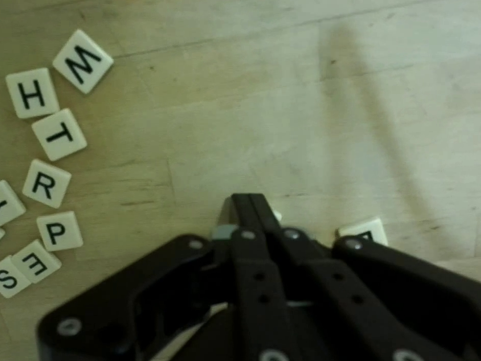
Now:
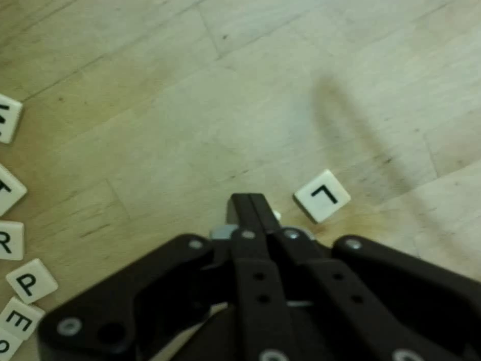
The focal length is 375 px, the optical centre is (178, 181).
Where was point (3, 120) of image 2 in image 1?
[90, 71]
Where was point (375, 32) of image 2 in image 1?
[475, 106]
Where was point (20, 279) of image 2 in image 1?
[49, 226]
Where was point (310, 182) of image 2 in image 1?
[357, 224]
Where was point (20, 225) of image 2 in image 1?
[68, 175]
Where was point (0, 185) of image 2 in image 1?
[64, 131]
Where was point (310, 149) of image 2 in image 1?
[369, 194]
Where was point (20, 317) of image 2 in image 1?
[36, 261]
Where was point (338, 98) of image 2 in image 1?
[414, 156]
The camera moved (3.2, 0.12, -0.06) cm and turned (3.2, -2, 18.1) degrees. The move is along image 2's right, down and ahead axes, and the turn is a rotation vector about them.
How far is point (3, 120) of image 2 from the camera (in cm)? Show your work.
Match in image 1: (90, 71)
Lens distortion: small
Without the rotation = (90, 71) rotated by (-3.2, 2, -18.1) degrees = (79, 124)
Shift in x = 79 - 3 = 76 px
Pixels from centre = 79 - 178 = -99 px
Depth = (focal length × move right - pixels from centre × move ahead) / shift = (375 × 3.2 - (-99) × (-0.06)) / 76 = (1200 - 5.94) / 76 = 1194.06 / 76 = 15.7 cm
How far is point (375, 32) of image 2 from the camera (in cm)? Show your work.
Match in image 1: (475, 106)
Lens distortion: small
Without the rotation = (475, 106) rotated by (-3.2, 2, -18.1) degrees = (456, 34)
Shift in x = 456 - 375 = 81 px
Pixels from centre = 456 - 178 = 278 px
Depth = (focal length × move right - pixels from centre × move ahead) / shift = (375 × 3.2 - 278 × (-0.06)) / 81 = (1200 - (-16.68)) / 81 = 1216.68 / 81 = 15.0 cm
